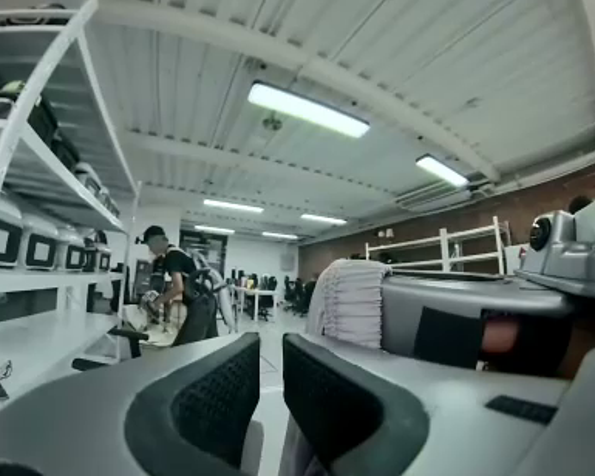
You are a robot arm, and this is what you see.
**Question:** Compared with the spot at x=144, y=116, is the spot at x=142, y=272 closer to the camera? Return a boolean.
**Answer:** False

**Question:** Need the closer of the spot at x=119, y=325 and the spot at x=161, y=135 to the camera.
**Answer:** Closer: the spot at x=119, y=325

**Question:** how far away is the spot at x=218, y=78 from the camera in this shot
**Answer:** Maybe 6.0ft.

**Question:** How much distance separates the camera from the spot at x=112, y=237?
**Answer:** 14.5ft, roughly.

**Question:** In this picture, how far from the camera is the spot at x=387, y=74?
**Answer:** The depth is 5.9ft.

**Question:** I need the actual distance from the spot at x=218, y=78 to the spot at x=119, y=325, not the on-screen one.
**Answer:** It's about 8.5ft.

